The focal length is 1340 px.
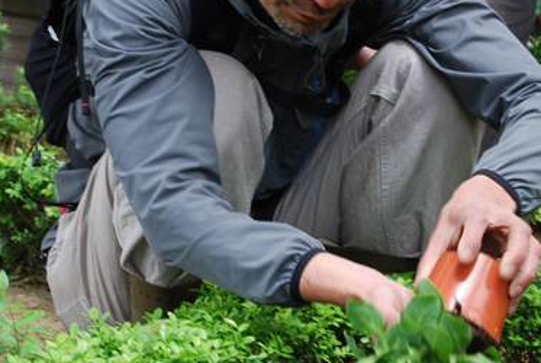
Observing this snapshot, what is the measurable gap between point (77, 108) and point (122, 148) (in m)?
0.55

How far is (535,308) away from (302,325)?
0.49m

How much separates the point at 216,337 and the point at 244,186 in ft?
1.34

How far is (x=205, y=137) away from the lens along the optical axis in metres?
2.49

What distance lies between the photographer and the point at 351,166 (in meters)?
2.84

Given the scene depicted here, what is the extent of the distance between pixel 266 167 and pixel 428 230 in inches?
14.8

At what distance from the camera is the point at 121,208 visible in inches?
109

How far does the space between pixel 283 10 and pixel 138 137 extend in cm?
38

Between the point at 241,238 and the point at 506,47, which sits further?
the point at 506,47

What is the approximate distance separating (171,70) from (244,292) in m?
0.46

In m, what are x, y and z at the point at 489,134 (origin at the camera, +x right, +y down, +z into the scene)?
(0.59, -0.13, 3.60)

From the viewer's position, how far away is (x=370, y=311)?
6.93ft

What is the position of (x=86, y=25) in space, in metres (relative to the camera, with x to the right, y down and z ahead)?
(-0.37, -0.31, 2.69)

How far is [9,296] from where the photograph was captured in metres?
3.98

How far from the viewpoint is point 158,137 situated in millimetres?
2446

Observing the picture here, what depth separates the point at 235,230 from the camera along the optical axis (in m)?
2.32

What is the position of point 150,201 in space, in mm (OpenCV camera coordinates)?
(-215, 35, 2400)

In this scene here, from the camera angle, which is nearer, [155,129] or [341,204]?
[155,129]

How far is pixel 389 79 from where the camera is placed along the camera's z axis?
2.81 metres

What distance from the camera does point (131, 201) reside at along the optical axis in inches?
96.5
